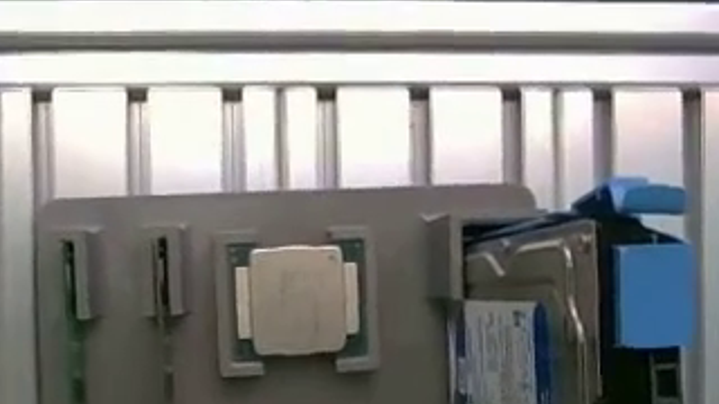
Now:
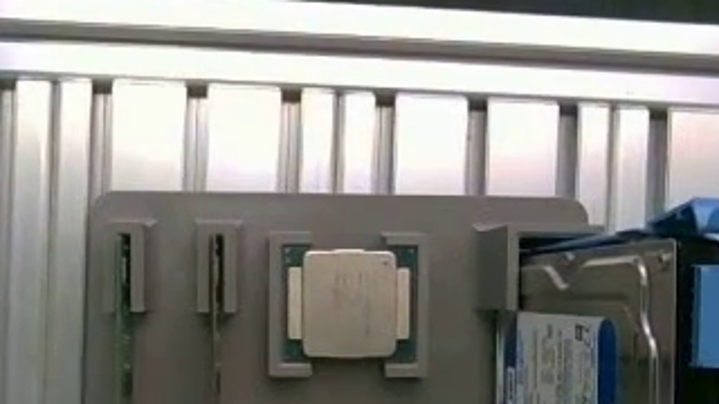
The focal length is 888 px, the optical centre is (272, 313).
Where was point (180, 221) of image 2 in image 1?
[126, 225]
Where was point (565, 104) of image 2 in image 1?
[507, 89]
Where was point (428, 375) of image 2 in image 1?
[380, 368]
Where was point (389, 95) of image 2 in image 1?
[330, 89]
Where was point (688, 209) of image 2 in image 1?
[606, 190]
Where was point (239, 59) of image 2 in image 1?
[178, 61]
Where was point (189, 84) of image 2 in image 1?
[129, 88]
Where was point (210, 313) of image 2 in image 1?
[156, 316]
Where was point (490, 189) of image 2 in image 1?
[437, 178]
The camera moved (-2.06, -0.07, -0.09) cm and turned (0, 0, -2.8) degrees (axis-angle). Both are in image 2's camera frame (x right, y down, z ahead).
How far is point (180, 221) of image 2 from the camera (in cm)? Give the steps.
Match in image 1: (126, 225)
Lens distortion: small
With the camera's turn undone = (126, 225) rotated by (0, 0, 2.8) degrees = (130, 218)
Shift in x = 130 - 180 = -50 px
Pixels from centre = 130 - 272 = -142 px
Depth = (focal length * move right - pixels from centre * move ahead) / shift = (888 * (-2.06) - (-142) * (-0.09)) / (-50) = (-1829.28 - 12.78) / (-50) = -1842.06 / (-50) = 36.8 cm
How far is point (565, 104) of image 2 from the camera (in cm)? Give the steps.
Match in image 1: (507, 89)
Lens distortion: small
With the camera's turn undone = (507, 89) rotated by (0, 0, 2.8) degrees = (518, 101)
Shift in x = 518 - 565 = -47 px
Pixels from centre = 518 - 272 = 246 px
Depth = (focal length * move right - pixels from centre * move ahead) / shift = (888 * (-2.06) - 246 * (-0.09)) / (-47) = (-1829.28 - (-22.14)) / (-47) = -1807.14 / (-47) = 38.4 cm
